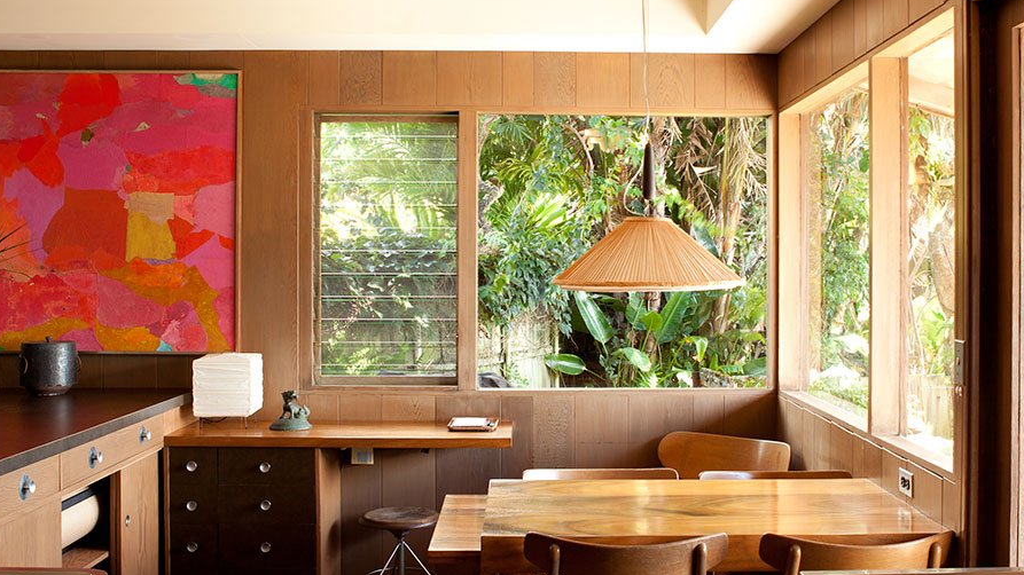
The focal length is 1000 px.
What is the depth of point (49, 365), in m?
4.078
